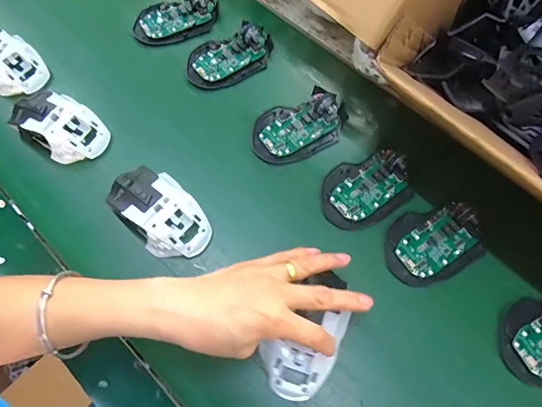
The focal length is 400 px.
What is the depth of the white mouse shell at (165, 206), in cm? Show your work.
Edges: (123, 173), (197, 255)
Real span ≈ 11.2 cm
Apparent span = √((197 - 123)² + (255 - 173)²) = 110 px
Distance from the camera = focal length · real span / apparent span = 400 · 11.2 / 110 = 40.7 cm
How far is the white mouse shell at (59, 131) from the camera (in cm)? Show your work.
Edges: (25, 97), (98, 156)
Real span ≈ 10.5 cm
Apparent span = √((98 - 25)² + (156 - 97)²) = 94 px
Distance from the camera = focal length · real span / apparent span = 400 · 10.5 / 94 = 44.7 cm
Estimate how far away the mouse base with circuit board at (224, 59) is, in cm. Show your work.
Edges: (188, 81), (270, 36)
Real span ≈ 11.7 cm
Apparent span = √((270 - 188)² + (81 - 36)²) = 94 px
Distance from the camera = focal length · real span / apparent span = 400 · 11.7 / 94 = 49.8 cm
